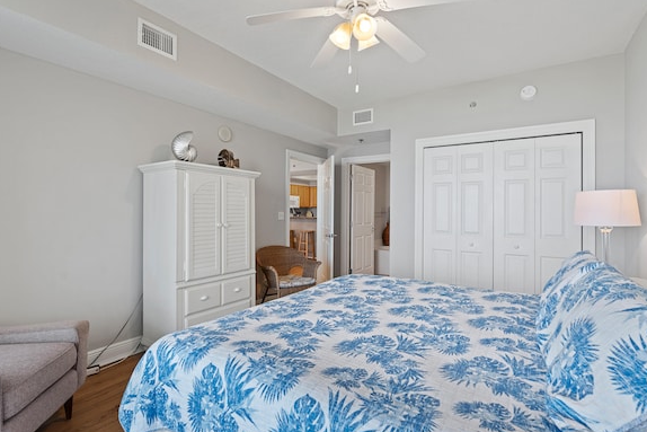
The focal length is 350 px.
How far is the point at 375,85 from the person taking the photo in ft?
12.8

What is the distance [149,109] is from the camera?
123 inches

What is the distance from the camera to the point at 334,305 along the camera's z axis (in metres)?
2.02

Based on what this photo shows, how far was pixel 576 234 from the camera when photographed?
131 inches

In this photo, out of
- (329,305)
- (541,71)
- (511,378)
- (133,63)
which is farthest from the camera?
(541,71)

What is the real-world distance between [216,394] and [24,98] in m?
2.49

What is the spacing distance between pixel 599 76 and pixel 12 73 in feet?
15.6

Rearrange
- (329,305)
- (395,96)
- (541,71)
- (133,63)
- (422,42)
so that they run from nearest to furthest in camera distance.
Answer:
(329,305) < (133,63) < (422,42) < (541,71) < (395,96)

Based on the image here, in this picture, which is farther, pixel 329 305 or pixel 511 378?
pixel 329 305

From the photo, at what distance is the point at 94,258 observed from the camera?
276cm

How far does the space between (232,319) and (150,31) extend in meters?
2.19

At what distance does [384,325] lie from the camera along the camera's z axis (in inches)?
65.4

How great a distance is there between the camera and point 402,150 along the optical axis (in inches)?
169

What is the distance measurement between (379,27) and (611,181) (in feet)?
8.59

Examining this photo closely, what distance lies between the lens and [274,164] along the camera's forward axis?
456cm

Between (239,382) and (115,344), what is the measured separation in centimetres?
231

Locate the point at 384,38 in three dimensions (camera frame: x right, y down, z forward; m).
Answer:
(0.40, -1.17, 2.30)

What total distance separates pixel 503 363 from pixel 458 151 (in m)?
3.08

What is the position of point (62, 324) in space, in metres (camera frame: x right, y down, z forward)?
(-1.55, 0.64, 2.02)

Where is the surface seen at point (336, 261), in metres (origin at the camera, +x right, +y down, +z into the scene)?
(0.20, 0.73, 5.56)

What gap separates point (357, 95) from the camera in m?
4.23

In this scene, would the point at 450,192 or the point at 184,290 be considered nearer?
the point at 184,290

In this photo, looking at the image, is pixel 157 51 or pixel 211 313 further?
pixel 211 313
